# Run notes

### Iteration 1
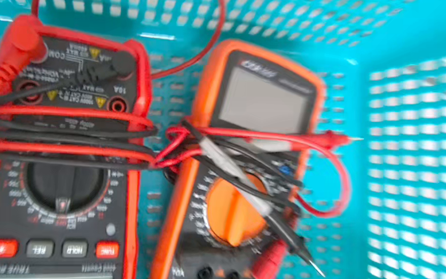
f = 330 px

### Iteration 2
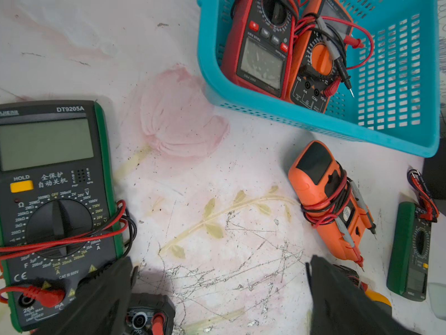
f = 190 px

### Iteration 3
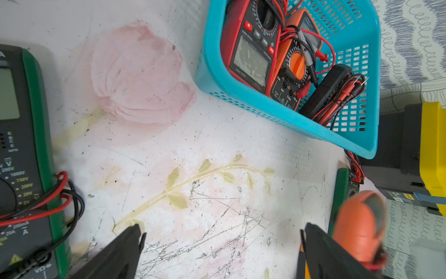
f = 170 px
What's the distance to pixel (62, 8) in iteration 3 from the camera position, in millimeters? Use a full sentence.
By my estimate, pixel (62, 8) in iteration 3 is 159 mm from the camera.
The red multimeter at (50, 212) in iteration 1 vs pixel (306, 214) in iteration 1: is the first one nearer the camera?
yep
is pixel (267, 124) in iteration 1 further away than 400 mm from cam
nope
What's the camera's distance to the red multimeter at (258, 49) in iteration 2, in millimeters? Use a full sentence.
Looking through the camera, the red multimeter at (258, 49) in iteration 2 is about 213 mm away.
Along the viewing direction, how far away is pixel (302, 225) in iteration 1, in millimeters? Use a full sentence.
Relative to the camera, pixel (302, 225) in iteration 1 sits at a depth of 264 mm.
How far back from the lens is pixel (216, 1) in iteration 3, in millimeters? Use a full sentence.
The estimated depth of pixel (216, 1) in iteration 3 from the camera is 127 mm.
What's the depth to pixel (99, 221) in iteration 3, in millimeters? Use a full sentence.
Measured from the camera, pixel (99, 221) in iteration 3 is 170 mm away.
